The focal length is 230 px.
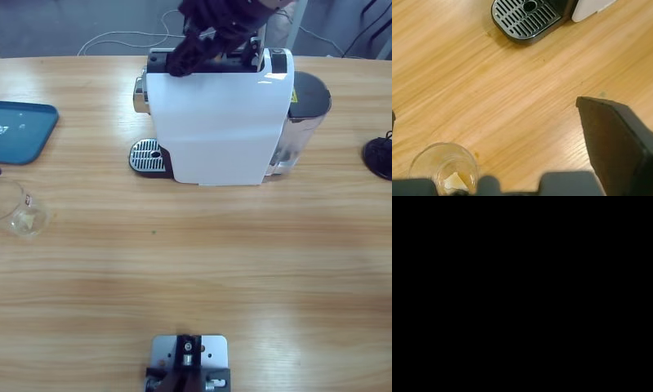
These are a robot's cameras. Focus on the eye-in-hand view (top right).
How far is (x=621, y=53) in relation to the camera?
0.369 metres

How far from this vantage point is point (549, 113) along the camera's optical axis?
0.329 meters

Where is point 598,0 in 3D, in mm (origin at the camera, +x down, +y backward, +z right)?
(-130, -355, 100)

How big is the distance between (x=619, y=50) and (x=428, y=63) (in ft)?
0.907

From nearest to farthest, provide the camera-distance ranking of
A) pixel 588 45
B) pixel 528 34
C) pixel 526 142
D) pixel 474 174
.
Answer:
pixel 474 174 → pixel 526 142 → pixel 528 34 → pixel 588 45

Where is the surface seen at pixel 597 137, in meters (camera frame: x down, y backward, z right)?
(0.018, -0.106, 0.032)

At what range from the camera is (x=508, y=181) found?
29.3 cm

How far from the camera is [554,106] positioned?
1.095ft

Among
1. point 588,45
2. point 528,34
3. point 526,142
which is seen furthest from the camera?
point 588,45

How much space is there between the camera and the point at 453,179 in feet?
0.942

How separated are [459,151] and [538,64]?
167mm

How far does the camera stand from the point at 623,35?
0.379 metres

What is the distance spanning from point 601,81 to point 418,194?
333mm

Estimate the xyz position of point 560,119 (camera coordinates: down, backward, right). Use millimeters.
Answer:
(30, -328, 50)

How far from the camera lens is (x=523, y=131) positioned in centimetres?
31.8

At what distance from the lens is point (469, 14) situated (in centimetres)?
37.4

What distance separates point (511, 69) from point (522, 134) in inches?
3.85

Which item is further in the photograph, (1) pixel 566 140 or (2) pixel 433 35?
(2) pixel 433 35

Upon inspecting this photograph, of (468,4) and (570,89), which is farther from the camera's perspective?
(468,4)

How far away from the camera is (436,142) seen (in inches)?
11.91

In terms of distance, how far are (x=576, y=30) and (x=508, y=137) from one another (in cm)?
19.0

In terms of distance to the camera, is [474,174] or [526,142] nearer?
[474,174]

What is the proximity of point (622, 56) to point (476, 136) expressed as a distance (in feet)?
0.771
